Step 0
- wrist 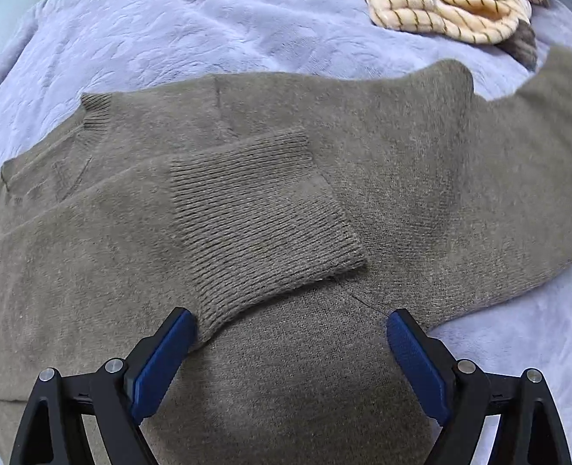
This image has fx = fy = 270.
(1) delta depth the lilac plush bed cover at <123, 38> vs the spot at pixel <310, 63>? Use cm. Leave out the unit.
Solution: 3.7
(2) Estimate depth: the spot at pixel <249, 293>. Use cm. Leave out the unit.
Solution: 11.4
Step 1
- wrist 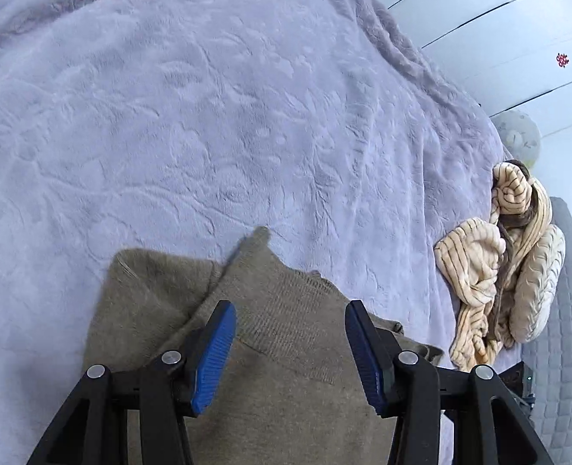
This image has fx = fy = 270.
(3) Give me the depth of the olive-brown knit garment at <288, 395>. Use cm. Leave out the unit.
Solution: 18.4
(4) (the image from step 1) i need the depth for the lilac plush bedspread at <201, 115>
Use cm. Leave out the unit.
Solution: 22.3
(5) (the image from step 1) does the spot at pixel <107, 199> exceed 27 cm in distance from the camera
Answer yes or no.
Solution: no
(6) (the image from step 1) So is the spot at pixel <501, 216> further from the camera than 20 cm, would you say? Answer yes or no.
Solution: yes
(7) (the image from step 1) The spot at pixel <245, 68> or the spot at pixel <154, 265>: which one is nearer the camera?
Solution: spot at pixel <154, 265>
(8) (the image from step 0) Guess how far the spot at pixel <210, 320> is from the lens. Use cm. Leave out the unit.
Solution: 11.1
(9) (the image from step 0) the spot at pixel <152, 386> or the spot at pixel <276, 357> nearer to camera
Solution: spot at pixel <152, 386>
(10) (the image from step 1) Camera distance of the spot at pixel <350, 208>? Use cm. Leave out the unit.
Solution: 31.8
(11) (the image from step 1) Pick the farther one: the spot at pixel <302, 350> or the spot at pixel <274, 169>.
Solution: spot at pixel <274, 169>
